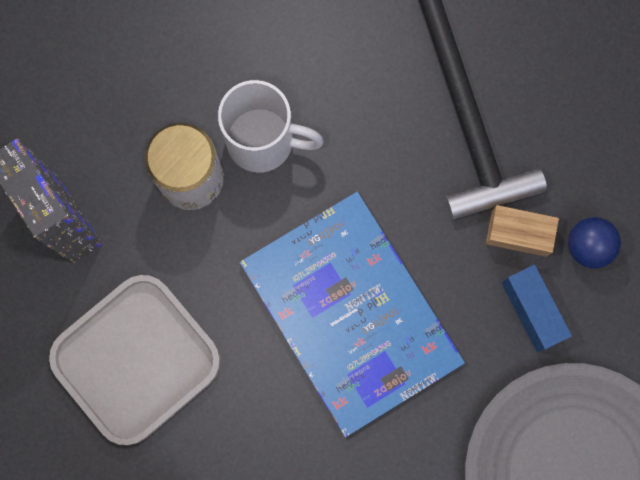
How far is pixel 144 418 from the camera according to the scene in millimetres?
1237

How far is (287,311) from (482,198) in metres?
0.249

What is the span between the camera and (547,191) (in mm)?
1282

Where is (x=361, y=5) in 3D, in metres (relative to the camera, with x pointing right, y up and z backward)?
(0.048, 0.273, -1.316)

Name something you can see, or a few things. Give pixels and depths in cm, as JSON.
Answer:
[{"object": "hammer", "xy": [473, 129], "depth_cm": 126.7}, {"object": "box", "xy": [45, 203], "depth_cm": 109.6}]

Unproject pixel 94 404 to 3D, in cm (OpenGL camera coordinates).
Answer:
(-24.7, -18.0, -123.9)

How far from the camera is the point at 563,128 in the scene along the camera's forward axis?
1.293 metres

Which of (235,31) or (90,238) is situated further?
(235,31)

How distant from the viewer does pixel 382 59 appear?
4.285 feet

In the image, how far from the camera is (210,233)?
50.12 inches

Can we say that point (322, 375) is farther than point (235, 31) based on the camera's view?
No

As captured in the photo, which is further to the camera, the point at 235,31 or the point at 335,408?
the point at 235,31

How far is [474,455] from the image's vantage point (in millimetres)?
1216

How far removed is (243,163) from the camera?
1.255 m

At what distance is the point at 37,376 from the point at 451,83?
56.6cm

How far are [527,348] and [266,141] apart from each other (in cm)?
37.4

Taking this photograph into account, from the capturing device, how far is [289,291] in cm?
124.6

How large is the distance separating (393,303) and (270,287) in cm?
13.7
